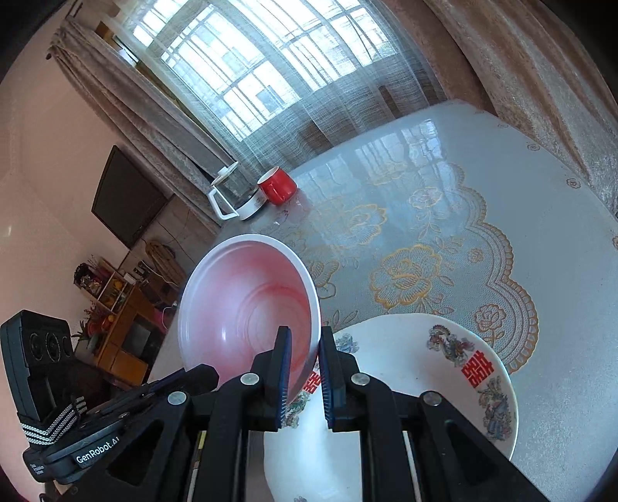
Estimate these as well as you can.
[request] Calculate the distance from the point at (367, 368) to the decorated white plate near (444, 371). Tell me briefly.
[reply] Looks like 0.069 m.
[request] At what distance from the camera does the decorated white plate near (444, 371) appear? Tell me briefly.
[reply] It's about 0.141 m away.
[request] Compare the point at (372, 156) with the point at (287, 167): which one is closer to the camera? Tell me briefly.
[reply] The point at (372, 156) is closest.
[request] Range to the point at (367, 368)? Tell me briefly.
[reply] Roughly 0.189 m.
